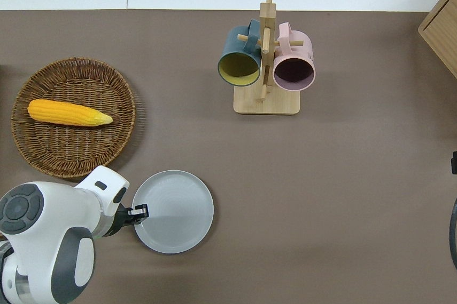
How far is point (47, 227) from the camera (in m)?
0.502
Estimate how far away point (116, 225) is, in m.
0.687
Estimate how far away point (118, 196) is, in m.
0.650
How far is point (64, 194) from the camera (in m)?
0.539
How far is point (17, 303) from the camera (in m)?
0.513
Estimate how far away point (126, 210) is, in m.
0.720
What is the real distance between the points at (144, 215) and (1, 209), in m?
0.279
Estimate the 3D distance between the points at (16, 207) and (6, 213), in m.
0.015
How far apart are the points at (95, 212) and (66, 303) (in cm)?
13.9
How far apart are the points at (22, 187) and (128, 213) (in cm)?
23.3
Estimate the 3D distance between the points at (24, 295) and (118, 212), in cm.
20.9
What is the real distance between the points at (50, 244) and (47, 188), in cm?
7.7
